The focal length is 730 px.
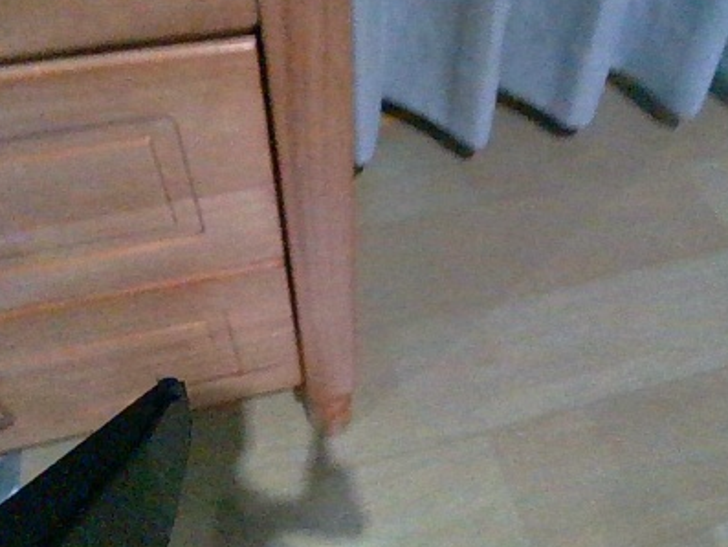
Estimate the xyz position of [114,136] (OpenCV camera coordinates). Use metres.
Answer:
(-0.108, -0.060, 0.324)

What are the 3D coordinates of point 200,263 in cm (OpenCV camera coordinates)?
(-8.8, -0.6, 40.7)

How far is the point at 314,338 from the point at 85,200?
0.632ft

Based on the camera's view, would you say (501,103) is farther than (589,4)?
Yes

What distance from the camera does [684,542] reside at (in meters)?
0.583

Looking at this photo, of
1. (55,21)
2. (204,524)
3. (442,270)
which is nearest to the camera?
(55,21)

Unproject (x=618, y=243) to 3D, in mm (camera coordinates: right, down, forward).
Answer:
(276, -33, 770)

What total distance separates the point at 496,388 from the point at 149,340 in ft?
1.107

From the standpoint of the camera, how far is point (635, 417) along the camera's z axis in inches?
25.54

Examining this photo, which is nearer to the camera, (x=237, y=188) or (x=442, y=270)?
(x=237, y=188)

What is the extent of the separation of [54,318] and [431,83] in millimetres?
516

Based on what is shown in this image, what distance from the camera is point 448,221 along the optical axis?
0.791 meters

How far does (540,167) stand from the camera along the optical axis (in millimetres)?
837

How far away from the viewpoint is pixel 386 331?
0.707 meters

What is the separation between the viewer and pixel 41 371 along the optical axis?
448 millimetres

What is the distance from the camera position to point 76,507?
0.251 ft

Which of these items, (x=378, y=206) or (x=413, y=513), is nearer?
(x=413, y=513)

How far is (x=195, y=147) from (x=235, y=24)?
0.220 feet

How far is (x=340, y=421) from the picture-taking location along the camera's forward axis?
24.29 inches

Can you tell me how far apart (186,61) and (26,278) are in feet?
0.500

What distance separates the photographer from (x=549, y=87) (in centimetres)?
82.5

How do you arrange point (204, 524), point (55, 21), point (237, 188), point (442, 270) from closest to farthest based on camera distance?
point (55, 21) → point (237, 188) → point (204, 524) → point (442, 270)

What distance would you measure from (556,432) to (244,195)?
39.6 cm
